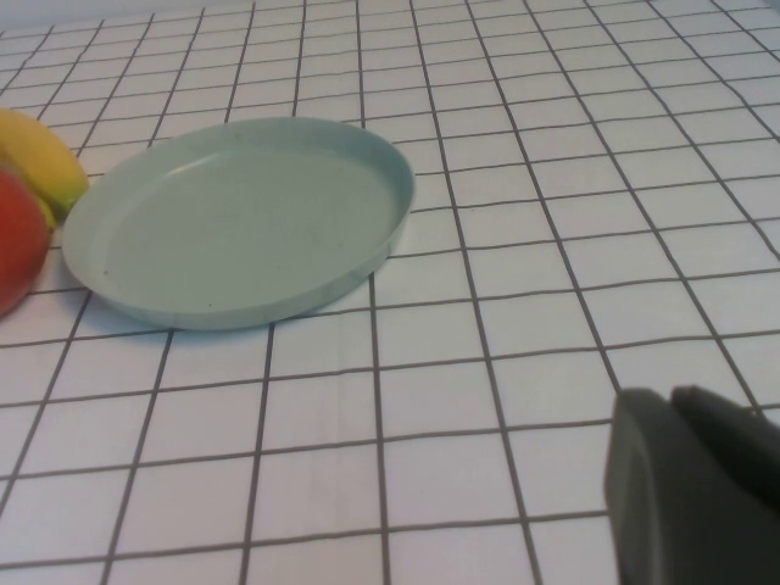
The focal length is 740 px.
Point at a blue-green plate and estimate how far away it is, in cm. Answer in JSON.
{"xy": [245, 219], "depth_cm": 44.1}
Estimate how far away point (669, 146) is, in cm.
47.3
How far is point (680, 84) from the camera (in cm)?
54.2
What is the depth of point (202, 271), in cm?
40.3
